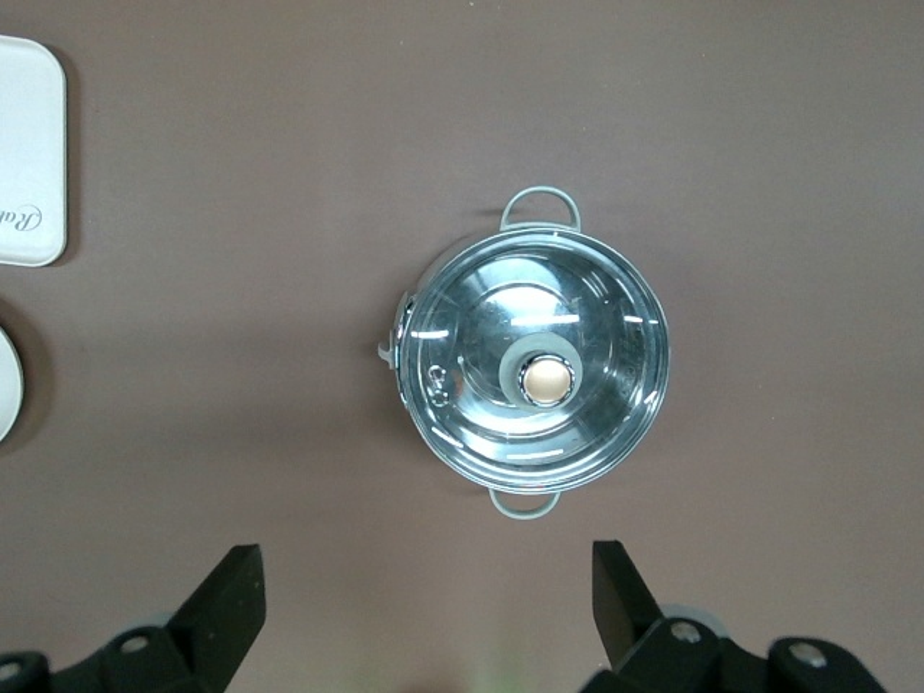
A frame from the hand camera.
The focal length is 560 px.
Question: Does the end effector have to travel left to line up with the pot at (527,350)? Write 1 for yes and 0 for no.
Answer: 0

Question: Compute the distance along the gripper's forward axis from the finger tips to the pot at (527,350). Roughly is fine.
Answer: 30 cm

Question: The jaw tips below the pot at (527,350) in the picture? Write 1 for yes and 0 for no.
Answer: 1

